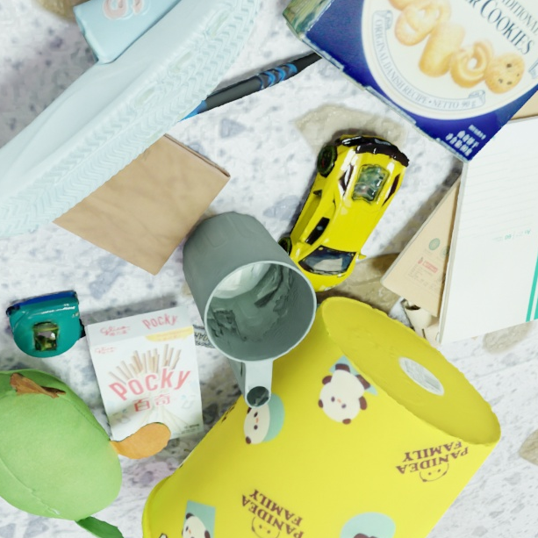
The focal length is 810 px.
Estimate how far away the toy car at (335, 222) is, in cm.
65.9
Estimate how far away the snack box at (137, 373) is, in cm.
70.0
